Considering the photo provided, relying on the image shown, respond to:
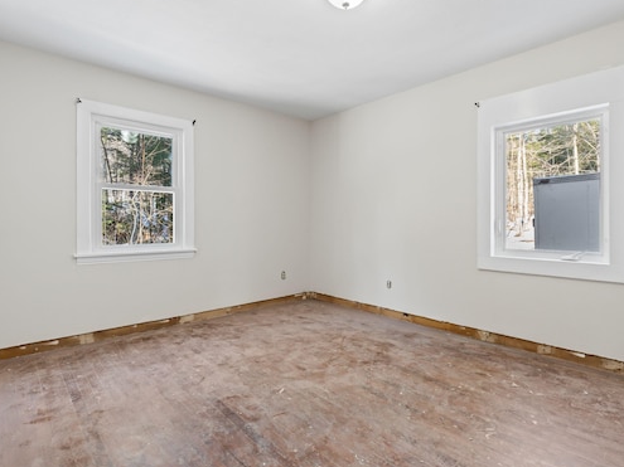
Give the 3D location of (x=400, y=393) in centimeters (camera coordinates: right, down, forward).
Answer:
(59, 106, 242)

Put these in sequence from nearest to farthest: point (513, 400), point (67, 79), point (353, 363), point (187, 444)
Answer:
point (187, 444)
point (513, 400)
point (353, 363)
point (67, 79)

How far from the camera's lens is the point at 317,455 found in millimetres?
1796

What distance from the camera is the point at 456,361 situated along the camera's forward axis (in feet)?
9.71

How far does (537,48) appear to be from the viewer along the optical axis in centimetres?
310

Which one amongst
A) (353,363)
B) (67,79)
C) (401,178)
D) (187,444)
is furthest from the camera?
(401,178)

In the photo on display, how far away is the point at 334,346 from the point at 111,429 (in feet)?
5.99

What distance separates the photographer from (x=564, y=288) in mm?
2966

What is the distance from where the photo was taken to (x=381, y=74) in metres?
3.75

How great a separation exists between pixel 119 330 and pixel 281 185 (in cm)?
263

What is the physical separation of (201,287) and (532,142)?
151 inches

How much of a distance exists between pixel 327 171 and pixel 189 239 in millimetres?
2103

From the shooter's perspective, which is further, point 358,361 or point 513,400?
point 358,361

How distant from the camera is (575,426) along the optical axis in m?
1.97

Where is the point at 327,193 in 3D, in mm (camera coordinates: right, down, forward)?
(231, -581, 5271)

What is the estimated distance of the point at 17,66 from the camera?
3270 millimetres

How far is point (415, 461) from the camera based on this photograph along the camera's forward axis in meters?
1.72

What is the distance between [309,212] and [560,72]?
138 inches

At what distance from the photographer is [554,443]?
5.98 ft

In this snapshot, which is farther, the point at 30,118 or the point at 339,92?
the point at 339,92

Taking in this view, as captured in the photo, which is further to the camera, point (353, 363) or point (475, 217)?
point (475, 217)

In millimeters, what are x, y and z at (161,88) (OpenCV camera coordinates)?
(-1614, -1575, 4087)

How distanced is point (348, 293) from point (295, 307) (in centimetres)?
73
